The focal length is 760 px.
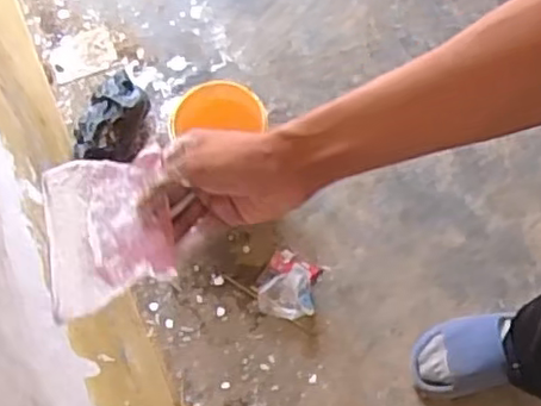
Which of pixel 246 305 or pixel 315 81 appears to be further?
pixel 315 81

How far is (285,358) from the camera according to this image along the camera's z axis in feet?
4.252

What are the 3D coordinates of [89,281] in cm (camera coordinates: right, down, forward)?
(-13.3, 5.8, 57.0)

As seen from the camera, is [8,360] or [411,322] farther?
[411,322]

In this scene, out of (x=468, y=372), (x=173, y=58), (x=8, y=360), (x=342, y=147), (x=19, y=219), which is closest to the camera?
(x=342, y=147)

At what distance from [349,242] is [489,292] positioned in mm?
264

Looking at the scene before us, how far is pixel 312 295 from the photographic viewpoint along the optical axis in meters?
1.327

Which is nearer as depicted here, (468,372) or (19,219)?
(19,219)

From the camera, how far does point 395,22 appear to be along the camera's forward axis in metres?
1.517

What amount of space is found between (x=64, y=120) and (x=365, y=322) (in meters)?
0.677

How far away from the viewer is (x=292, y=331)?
131.3cm

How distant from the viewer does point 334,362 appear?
129.6 cm

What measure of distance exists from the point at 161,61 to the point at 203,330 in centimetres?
52.7

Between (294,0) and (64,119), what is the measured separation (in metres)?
0.508

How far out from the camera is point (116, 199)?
1.911ft

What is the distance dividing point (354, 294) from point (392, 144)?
0.859 meters

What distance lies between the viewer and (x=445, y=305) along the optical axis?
133.3 centimetres

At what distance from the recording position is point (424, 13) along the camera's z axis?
4.985 feet

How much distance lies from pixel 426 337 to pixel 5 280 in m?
0.821

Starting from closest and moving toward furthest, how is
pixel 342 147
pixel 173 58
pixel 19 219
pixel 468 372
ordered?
pixel 342 147
pixel 19 219
pixel 468 372
pixel 173 58

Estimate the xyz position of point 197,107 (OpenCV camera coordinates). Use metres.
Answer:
(-0.127, -0.166, 1.327)

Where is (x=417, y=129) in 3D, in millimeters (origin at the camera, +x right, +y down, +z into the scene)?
(97, -49, 492)

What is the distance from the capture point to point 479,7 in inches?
60.25
